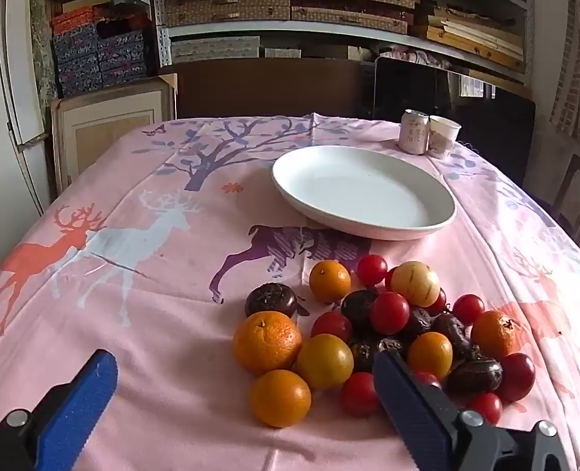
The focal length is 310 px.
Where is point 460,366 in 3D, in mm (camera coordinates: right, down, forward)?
(129, 91, 190)

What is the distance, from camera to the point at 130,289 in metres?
0.265

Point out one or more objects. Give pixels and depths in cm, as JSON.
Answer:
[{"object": "empty white plate", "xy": [363, 190], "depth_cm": 45.1}]

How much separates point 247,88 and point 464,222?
114.4 centimetres

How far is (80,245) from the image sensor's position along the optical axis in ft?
1.027

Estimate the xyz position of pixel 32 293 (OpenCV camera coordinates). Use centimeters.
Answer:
(-25.7, 5.4, 23.3)

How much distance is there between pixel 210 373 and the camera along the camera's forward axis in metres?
0.203

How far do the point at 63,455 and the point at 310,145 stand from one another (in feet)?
2.080

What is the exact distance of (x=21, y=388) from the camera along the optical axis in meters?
0.149

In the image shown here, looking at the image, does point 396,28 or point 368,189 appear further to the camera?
point 396,28

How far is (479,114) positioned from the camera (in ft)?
4.103

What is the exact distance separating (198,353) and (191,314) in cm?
4.3

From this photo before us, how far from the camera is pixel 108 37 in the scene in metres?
1.121

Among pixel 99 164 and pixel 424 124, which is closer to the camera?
pixel 99 164

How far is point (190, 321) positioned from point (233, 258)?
91mm

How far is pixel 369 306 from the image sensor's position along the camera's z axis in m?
0.243

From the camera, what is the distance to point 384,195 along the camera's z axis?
0.444 m

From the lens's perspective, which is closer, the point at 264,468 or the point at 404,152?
the point at 264,468
